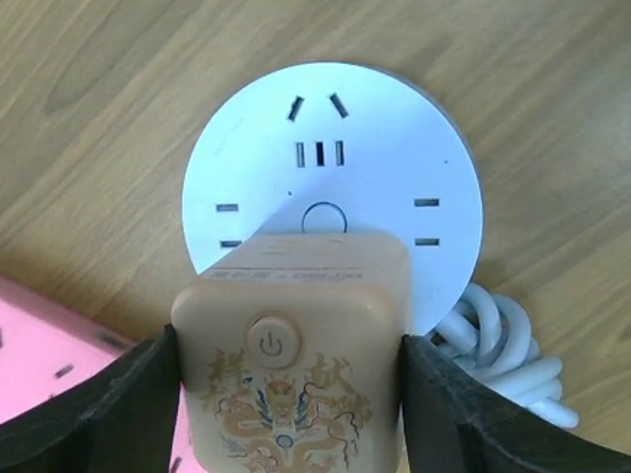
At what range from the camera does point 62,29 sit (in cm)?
21.2

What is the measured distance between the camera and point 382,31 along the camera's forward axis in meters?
0.198

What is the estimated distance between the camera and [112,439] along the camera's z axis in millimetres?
89

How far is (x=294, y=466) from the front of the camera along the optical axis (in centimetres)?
13.5

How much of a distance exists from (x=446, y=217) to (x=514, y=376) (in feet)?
0.220

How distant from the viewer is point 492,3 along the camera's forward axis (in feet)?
0.627

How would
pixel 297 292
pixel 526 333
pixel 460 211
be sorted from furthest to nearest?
pixel 526 333
pixel 460 211
pixel 297 292

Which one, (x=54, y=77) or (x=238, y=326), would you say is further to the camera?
(x=54, y=77)

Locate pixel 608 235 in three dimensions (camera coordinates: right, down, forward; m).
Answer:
(0.107, 0.000, 0.206)

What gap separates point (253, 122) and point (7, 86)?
0.107m

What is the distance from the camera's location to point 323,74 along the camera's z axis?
0.581ft

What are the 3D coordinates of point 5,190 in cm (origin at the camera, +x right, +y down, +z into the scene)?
(-12.7, -1.9, 23.3)

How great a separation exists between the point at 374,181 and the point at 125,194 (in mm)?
104

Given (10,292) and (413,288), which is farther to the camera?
(10,292)

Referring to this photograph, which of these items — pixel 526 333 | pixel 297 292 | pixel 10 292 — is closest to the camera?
pixel 297 292

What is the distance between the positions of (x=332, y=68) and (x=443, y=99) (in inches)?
1.84

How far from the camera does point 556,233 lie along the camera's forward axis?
208 millimetres

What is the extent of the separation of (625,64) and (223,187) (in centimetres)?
13.9

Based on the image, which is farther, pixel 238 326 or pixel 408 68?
pixel 408 68

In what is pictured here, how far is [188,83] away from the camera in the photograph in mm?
211

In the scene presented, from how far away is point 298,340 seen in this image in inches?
5.00

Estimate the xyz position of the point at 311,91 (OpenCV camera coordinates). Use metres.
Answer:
(-0.001, -0.044, 0.179)

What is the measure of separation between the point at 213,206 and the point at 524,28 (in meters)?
0.119
